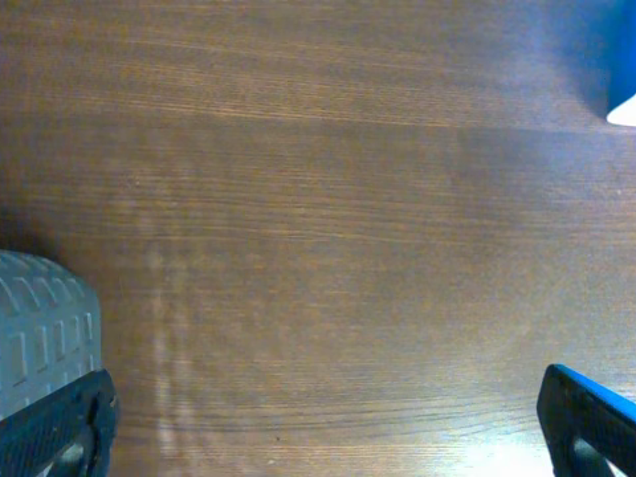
How far into the scene is the point at <235, 399>, counting from the camera?
A) 263 mm
B) 368 mm
B
What's the camera depth reading for the point at <206, 20>?
A) 740 mm
B) 377 mm
B
The point at <444, 145> — depth?
A) 85 mm
B) 181 mm
C) 383 mm
C
Please report the distance between the lens and the point at <440, 69>.
A) 1682 mm
B) 385 mm
C) 629 mm
D) 1029 mm
B
Is the point at <464, 448> less than 600 mm out from the lens?
A) No
B) Yes
B
Tell me the distance from the camera to the point at <392, 304>.
A) 377 mm
B) 231 mm
A
Please estimate how far the point at <392, 304> lies from the point at <440, 69>.
A) 132 mm
B) 350 mm
C) 81 mm
D) 215 mm
D
